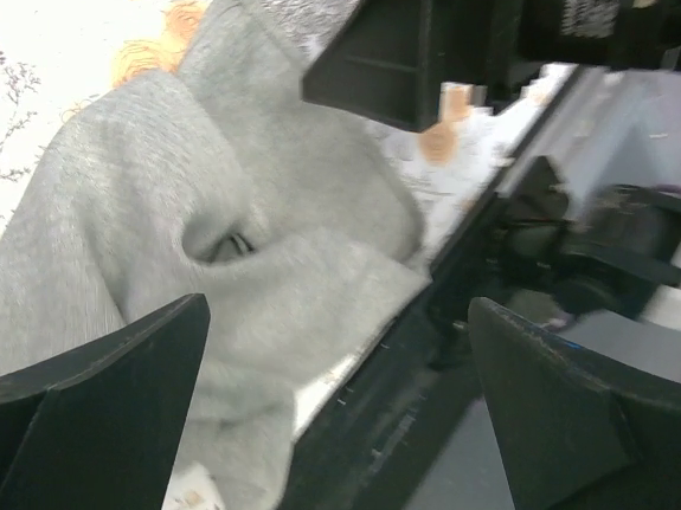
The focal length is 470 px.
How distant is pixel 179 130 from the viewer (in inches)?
9.91

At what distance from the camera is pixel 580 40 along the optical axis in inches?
7.05

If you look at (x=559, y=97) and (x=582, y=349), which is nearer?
(x=582, y=349)

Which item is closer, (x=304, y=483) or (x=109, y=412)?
(x=109, y=412)

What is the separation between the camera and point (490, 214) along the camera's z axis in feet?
1.345

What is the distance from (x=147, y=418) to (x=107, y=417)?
0.018 metres

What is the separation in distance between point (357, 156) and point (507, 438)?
0.257 metres

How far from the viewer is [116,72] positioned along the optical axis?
259 mm

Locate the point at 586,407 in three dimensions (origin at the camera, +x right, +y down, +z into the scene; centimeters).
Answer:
(4.1, 2.6, 7.8)

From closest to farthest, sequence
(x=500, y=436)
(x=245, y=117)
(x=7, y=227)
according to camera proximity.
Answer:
(x=500, y=436) < (x=7, y=227) < (x=245, y=117)

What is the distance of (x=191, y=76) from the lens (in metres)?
0.279

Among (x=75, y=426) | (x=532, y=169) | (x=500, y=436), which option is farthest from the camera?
(x=532, y=169)

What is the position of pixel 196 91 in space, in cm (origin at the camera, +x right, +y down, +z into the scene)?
(-8.8, -9.9, 28.1)

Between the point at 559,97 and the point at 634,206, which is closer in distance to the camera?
the point at 634,206

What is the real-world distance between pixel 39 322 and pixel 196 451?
0.406 feet

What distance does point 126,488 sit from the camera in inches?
3.71

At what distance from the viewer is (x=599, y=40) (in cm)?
17.5

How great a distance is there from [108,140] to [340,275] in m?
0.166

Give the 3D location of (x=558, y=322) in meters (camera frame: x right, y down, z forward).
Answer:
(0.222, 0.069, 0.470)

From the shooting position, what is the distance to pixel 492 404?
12.7 cm

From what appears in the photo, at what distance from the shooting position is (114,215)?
9.60 inches

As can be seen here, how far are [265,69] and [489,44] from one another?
6.36 inches

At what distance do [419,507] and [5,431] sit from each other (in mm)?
407
